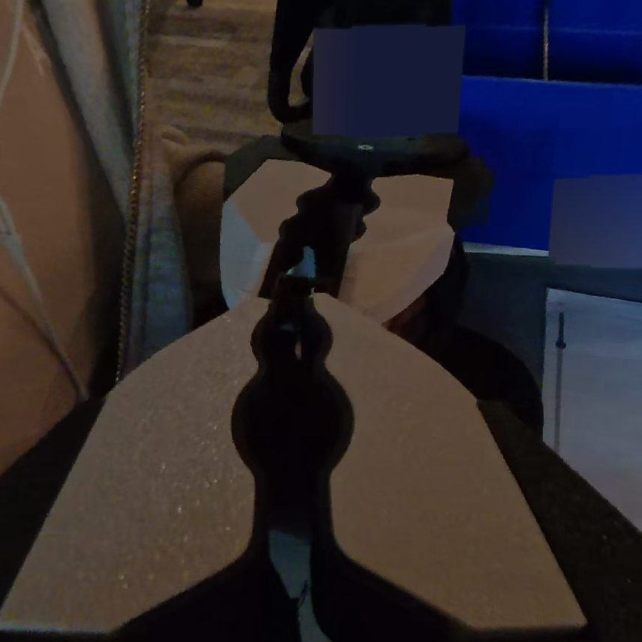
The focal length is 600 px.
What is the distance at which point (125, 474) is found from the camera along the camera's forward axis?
0.261ft

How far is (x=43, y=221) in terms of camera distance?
0.643 feet

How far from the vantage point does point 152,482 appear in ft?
0.26

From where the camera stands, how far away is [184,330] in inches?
9.53

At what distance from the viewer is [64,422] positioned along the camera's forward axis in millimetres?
89

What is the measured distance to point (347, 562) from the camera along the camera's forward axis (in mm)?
69

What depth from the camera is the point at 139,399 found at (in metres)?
0.09

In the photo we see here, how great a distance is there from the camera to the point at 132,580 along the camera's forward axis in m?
0.07
